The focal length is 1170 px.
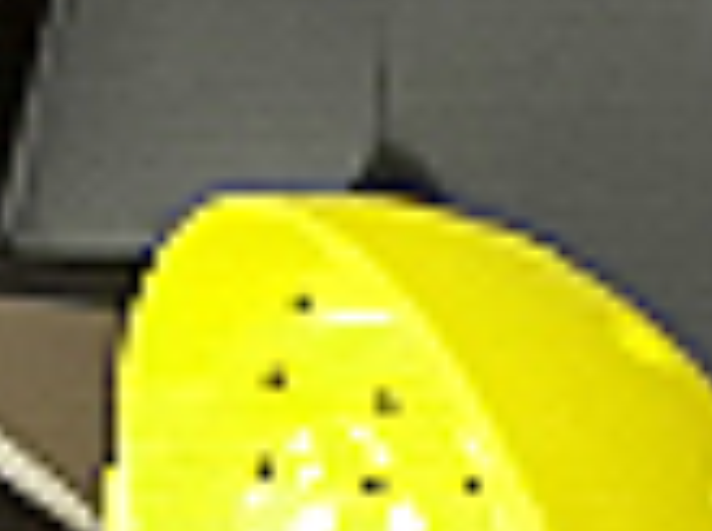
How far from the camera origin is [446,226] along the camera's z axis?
168 millimetres

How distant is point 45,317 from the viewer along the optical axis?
34.2 centimetres

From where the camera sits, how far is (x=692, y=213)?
0.406 metres

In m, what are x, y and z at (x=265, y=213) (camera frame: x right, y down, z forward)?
(-0.014, -0.008, 0.199)

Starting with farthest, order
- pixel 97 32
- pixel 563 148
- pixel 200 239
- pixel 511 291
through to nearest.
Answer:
pixel 97 32 → pixel 563 148 → pixel 200 239 → pixel 511 291

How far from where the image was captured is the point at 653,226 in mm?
411

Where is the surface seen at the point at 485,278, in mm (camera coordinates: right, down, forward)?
(17, 2, 155)

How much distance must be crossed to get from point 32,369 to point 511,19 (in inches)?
8.71

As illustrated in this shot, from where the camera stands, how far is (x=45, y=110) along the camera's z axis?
1.918 ft

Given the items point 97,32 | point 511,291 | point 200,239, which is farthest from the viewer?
point 97,32

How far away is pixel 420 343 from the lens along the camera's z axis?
154 millimetres

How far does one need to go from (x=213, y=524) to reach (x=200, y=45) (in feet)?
1.224

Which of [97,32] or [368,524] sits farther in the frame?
[97,32]

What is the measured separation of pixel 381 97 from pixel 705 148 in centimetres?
13.0

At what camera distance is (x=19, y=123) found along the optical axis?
584 millimetres

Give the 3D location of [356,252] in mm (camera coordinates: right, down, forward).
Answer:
(0, -2, 158)

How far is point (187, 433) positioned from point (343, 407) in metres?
0.028

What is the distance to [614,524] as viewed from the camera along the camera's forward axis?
4.98 inches

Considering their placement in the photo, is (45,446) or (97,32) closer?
(45,446)

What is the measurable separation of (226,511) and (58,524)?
14.4 cm

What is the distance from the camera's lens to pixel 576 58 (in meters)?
0.437

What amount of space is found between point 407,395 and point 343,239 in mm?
55
